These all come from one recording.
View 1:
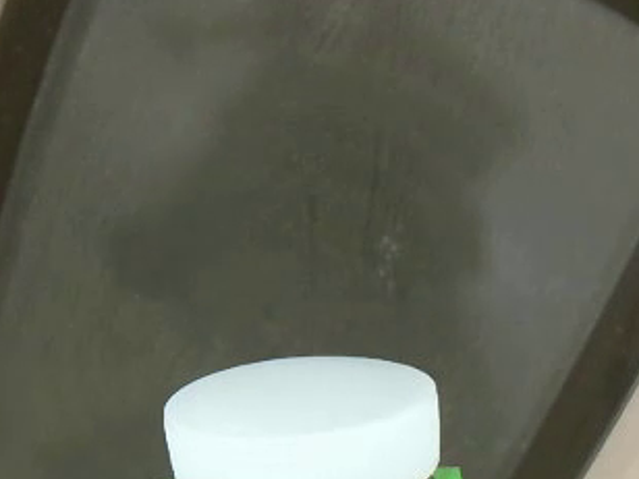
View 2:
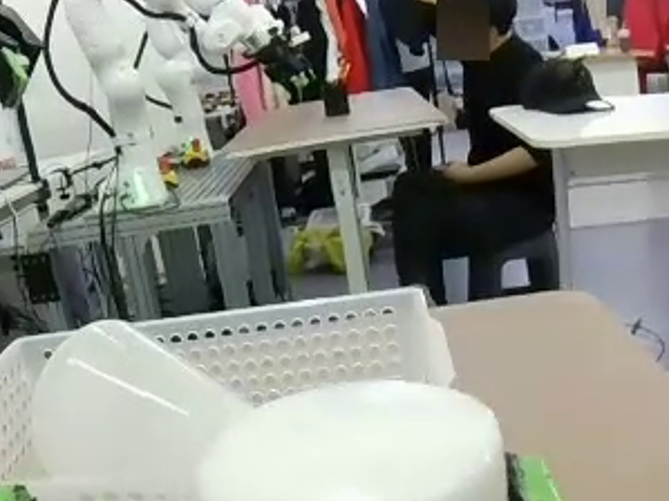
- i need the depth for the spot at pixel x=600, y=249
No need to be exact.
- 359 cm.
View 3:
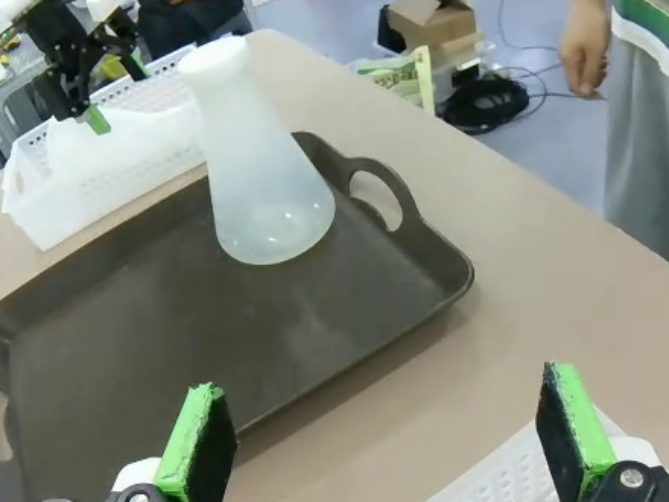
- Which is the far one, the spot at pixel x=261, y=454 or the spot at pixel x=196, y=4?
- The spot at pixel x=196, y=4.
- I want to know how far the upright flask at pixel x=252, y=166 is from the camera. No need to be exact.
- 40 cm.
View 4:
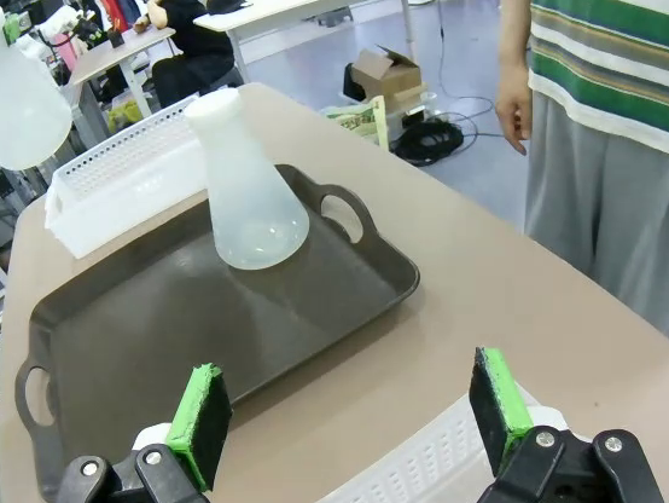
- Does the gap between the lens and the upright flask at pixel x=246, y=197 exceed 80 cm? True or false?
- False.
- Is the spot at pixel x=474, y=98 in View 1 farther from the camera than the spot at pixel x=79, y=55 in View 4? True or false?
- False.
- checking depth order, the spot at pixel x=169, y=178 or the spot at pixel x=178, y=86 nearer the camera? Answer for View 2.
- The spot at pixel x=169, y=178.
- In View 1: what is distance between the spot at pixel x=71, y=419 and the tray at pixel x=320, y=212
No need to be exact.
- 15 cm.
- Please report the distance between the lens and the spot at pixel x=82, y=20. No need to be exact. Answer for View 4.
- 191 cm.
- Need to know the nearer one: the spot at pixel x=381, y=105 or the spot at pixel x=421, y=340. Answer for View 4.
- The spot at pixel x=421, y=340.
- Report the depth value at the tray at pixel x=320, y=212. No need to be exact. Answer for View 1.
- 30 cm.
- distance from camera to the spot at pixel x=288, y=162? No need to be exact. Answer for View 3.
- 42 cm.
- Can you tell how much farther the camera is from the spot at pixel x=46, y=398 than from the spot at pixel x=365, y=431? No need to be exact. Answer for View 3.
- 8 cm.
